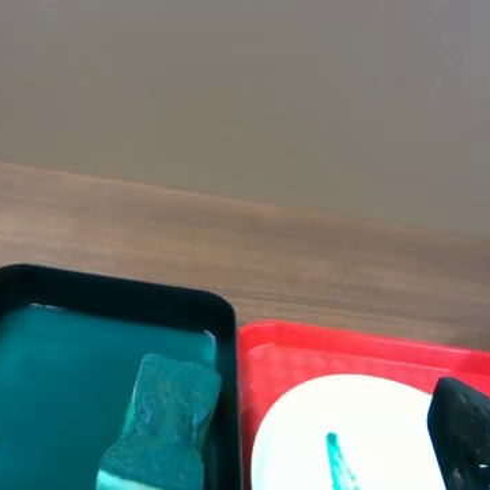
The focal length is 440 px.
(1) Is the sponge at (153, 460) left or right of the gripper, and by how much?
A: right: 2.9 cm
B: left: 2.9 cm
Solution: B
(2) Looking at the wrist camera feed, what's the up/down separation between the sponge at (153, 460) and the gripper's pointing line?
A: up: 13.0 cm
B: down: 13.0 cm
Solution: B
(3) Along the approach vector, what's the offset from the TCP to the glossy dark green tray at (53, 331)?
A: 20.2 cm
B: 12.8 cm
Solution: A
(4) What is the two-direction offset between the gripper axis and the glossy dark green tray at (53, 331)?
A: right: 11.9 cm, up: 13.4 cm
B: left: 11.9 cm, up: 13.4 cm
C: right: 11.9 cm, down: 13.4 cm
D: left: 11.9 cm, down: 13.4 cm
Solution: D
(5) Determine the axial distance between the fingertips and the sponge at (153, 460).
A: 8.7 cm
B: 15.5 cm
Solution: A
